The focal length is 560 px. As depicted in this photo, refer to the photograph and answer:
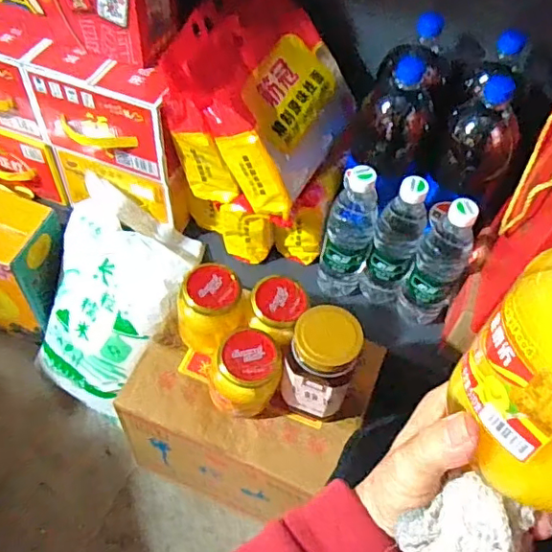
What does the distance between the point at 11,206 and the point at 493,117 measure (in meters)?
0.739

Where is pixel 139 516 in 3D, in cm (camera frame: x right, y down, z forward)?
(-21.9, 38.5, 89.4)

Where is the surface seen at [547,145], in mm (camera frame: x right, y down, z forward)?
(317, -153, 651)

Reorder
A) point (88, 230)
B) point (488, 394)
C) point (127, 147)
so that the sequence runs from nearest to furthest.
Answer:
point (488, 394) → point (127, 147) → point (88, 230)

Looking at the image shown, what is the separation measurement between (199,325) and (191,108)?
26.9 cm

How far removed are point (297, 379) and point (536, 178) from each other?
366 mm

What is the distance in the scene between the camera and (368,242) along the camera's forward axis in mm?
762

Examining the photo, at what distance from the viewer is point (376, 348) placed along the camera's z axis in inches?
31.48

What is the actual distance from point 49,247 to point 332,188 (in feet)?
1.485

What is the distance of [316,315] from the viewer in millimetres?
607

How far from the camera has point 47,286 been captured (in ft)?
2.975

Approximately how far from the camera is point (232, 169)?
0.744 m

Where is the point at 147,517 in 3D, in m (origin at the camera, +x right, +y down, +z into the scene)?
(-0.206, 0.387, 0.893)

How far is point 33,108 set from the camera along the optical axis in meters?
0.794

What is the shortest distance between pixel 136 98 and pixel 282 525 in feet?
1.916

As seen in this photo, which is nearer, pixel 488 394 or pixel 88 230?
pixel 488 394

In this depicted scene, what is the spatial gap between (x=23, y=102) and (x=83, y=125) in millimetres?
102

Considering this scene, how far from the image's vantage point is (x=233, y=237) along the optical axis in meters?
0.861

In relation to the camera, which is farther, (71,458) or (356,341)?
(71,458)

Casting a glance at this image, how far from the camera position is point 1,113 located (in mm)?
825

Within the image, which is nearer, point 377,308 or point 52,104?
point 52,104

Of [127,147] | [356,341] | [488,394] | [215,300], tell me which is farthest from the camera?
[127,147]

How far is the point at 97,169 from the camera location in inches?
32.91
